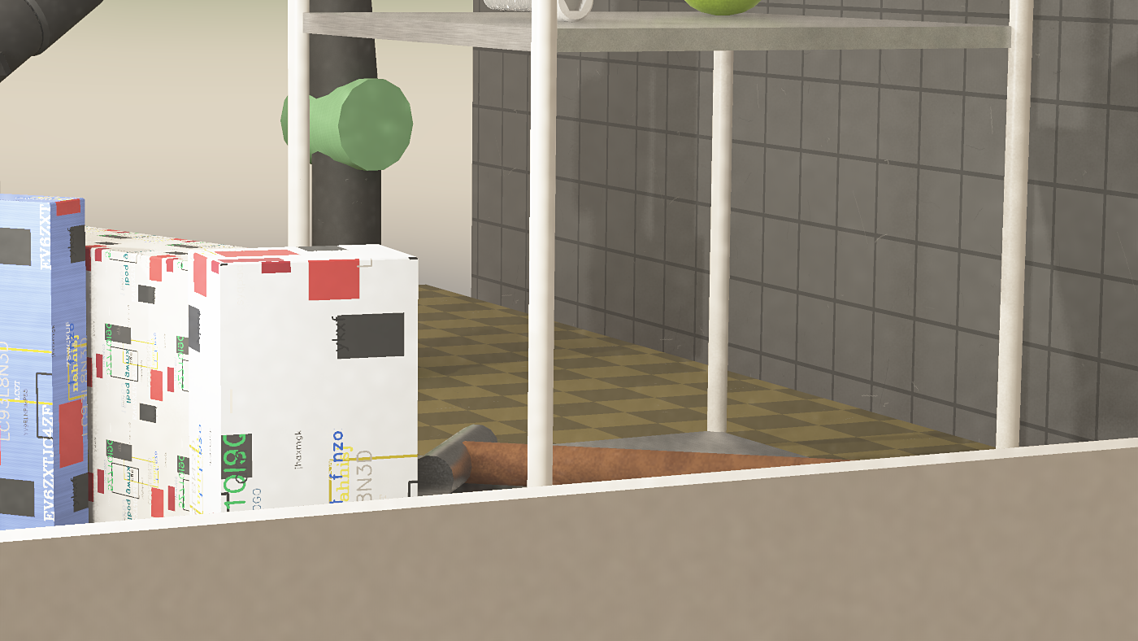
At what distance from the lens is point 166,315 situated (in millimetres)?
1495

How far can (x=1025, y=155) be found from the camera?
5.132 ft

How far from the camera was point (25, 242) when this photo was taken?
1.505m

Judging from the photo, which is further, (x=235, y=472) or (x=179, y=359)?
(x=179, y=359)

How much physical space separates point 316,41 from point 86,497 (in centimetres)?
63.8

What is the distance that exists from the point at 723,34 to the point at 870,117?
651 millimetres

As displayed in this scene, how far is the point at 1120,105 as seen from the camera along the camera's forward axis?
1828 millimetres

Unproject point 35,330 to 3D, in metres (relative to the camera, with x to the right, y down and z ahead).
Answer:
(-0.287, 0.005, 1.510)

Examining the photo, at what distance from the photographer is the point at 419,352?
7.503ft

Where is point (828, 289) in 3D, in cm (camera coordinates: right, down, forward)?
(20.0, -2.4, 216.8)

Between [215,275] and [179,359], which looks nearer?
[215,275]

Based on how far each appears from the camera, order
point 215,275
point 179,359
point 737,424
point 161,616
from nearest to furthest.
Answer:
point 161,616 → point 215,275 → point 179,359 → point 737,424

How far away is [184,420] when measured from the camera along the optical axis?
1492 millimetres

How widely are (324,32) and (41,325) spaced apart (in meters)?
0.265

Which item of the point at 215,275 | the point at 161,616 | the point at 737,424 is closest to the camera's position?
the point at 161,616

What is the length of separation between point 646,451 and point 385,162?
547mm

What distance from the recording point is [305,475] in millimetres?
1397

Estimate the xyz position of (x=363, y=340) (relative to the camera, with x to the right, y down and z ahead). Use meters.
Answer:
(-0.102, 0.010, 1.399)

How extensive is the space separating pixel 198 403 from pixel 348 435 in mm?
79

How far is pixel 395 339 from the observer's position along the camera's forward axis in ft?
4.611

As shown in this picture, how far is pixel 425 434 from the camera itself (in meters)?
1.905

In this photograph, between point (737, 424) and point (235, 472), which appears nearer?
point (235, 472)

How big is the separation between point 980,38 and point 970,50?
437mm
